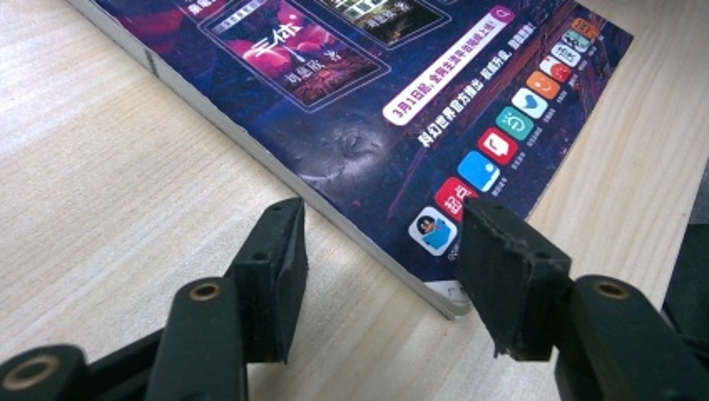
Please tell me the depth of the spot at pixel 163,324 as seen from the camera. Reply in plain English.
From where the picture was taken, the spot at pixel 163,324 is about 9.6 centimetres away.

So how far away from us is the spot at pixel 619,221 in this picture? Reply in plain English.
From the look of it, the spot at pixel 619,221 is 13.8 centimetres from the camera.

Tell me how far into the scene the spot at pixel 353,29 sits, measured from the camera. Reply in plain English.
From the viewpoint of this photo, the spot at pixel 353,29 is 14.8 centimetres away.

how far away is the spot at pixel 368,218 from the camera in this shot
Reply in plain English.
Along the camera's viewing axis, the spot at pixel 368,218 is 10.9 centimetres out.

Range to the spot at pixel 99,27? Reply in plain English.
From the lens, the spot at pixel 99,27 is about 13.7 centimetres away.

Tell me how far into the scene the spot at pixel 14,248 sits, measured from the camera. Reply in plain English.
The camera depth at the spot at pixel 14,248 is 9.9 centimetres.

